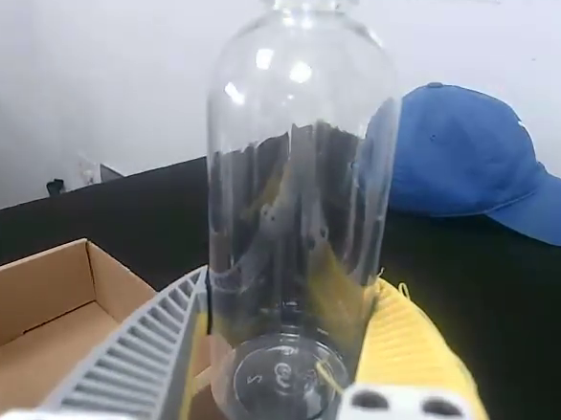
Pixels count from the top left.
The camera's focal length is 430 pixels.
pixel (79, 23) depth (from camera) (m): 1.118
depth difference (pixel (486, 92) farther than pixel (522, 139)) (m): 0.089
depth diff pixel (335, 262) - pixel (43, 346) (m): -0.176
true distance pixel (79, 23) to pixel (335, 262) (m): 1.252
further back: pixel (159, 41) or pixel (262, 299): pixel (159, 41)
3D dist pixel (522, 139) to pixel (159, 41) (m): 0.756
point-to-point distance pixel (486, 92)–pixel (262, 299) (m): 0.580
